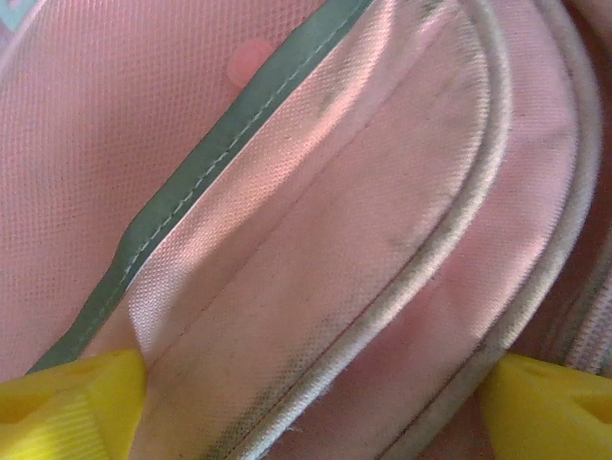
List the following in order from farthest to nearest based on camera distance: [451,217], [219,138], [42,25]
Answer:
[42,25] > [219,138] > [451,217]

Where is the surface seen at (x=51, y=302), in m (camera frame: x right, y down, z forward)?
(-0.081, 0.023, 0.120)

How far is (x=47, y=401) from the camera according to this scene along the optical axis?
67mm

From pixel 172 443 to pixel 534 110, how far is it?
113mm

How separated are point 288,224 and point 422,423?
5.6cm

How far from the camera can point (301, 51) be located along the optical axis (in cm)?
9.7

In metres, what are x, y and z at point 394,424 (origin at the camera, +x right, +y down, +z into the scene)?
(0.020, 0.043, 0.084)

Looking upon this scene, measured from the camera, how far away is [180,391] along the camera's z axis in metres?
0.094

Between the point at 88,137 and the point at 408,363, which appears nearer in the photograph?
the point at 408,363

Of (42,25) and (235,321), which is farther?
(42,25)

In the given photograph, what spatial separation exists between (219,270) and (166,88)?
0.056 meters

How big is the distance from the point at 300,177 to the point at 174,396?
0.063 metres

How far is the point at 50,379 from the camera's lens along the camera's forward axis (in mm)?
75

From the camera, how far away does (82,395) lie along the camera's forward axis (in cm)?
7.1

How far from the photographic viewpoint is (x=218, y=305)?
0.101 m

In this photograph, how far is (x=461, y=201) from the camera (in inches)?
3.20

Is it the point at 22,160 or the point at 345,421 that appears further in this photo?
the point at 22,160

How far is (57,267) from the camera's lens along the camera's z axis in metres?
0.121

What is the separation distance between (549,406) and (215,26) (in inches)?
4.72

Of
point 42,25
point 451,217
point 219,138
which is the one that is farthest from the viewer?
point 42,25

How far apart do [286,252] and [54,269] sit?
0.263 ft

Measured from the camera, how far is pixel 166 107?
0.111 m

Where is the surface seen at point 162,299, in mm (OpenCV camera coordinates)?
(-38, 19, 102)
